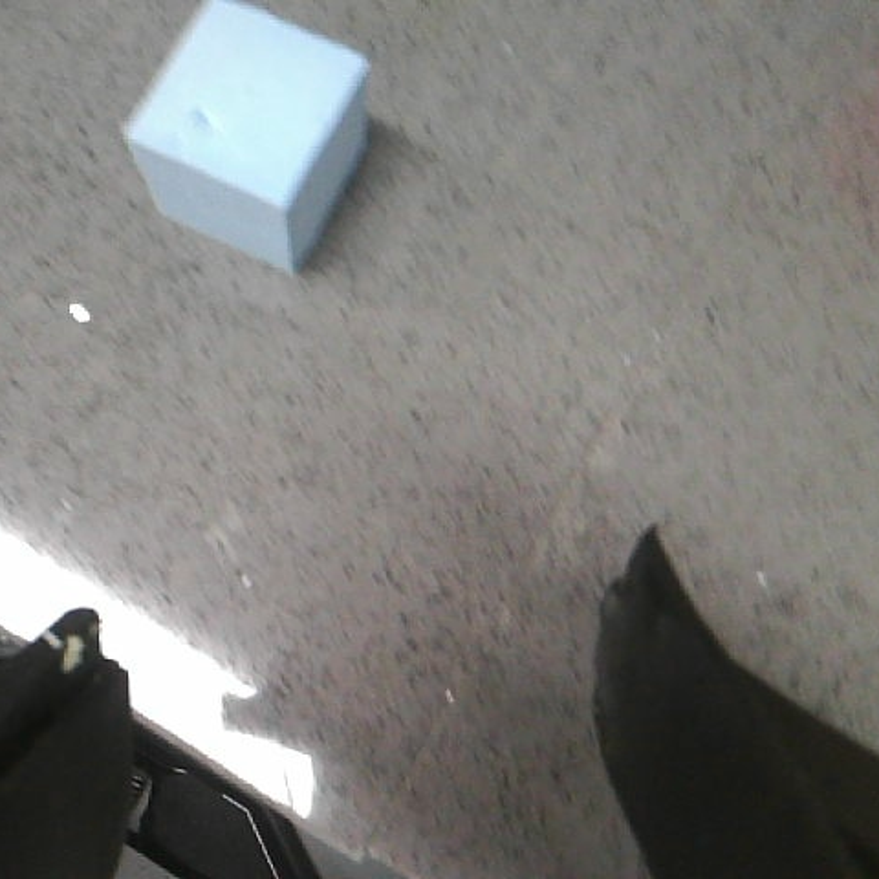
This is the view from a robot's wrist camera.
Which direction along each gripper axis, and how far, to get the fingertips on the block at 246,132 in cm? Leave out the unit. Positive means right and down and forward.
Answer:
-3.4, -5.5, 20.7
